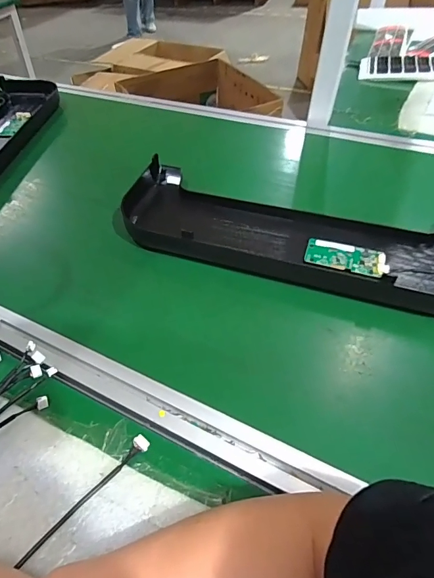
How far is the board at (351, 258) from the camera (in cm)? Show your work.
Opposite edges: (305, 249), (389, 267)
Physical span ≈ 11.4 cm
Apparent span = sqrt((389 - 305)^2 + (267 - 249)^2) = 86 px
Focal length ≈ 380 px
Depth = focal length * physical span / apparent span = 380 * 11.4 / 86 = 50.4 cm
